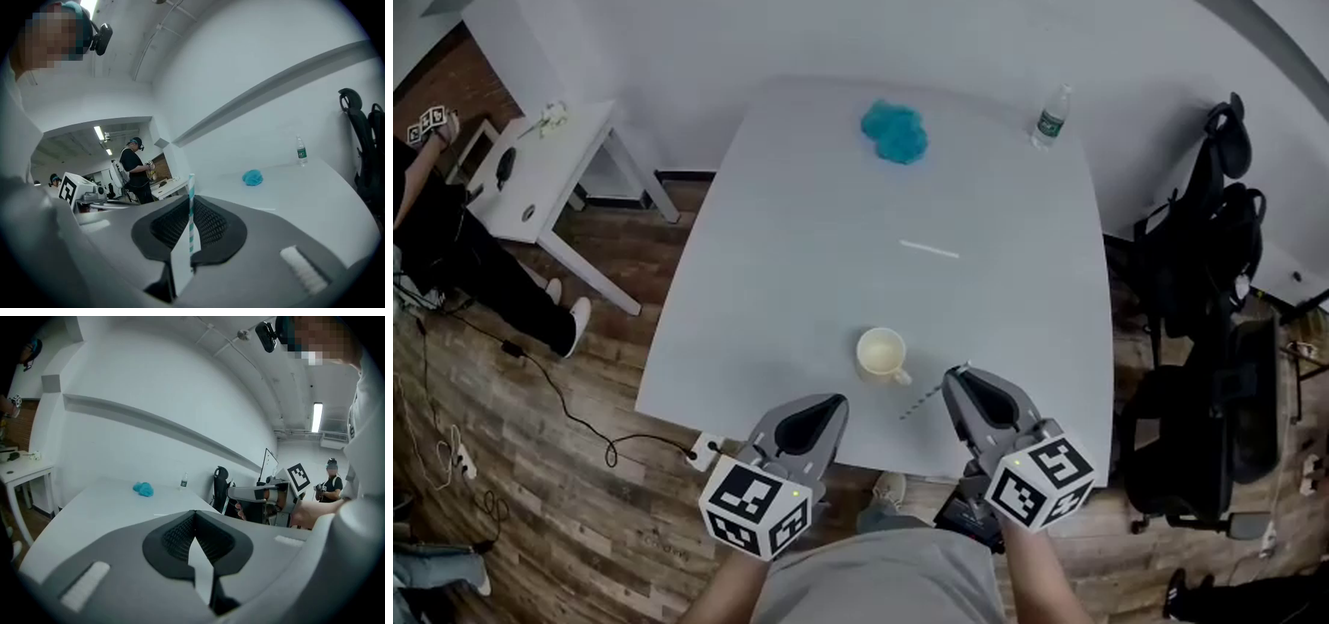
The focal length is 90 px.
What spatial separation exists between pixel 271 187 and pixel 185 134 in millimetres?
1294

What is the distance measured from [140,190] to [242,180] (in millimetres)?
1354

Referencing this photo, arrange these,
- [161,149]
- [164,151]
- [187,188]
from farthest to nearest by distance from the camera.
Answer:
[161,149] > [164,151] > [187,188]

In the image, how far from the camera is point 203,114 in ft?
3.480

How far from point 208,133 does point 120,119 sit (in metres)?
1.513

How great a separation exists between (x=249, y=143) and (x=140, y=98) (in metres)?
2.072

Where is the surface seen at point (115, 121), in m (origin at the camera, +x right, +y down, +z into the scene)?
(-1.341, -0.541, 1.265)

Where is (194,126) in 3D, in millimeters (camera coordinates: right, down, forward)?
(28, -359, 1248)

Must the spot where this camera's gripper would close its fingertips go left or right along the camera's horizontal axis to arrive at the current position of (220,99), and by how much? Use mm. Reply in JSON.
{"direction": "right", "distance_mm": 304}

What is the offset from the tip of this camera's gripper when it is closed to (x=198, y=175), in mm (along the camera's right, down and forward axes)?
(117, 367, 1464)

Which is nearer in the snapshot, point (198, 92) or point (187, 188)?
point (198, 92)

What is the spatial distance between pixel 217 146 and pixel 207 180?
0.606m

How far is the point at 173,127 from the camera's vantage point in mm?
1540

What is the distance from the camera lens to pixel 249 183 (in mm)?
580

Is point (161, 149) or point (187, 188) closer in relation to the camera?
point (187, 188)

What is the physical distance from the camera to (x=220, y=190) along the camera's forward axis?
714mm

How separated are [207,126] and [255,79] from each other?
0.781 m

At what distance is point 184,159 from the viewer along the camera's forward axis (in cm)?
175.0

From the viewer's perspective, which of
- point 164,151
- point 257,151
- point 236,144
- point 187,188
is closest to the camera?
point 257,151

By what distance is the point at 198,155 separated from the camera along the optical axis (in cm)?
145.9

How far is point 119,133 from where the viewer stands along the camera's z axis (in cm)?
278.1

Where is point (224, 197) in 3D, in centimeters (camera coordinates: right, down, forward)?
(22.6, 32.1, 58.3)

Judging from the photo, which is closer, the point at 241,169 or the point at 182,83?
the point at 241,169

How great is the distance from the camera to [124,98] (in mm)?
1332

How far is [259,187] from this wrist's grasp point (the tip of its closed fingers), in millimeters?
638

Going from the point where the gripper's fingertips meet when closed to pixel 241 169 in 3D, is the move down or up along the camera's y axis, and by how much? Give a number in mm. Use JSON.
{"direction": "down", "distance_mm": 154}

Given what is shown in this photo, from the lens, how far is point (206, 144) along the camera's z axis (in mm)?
1309
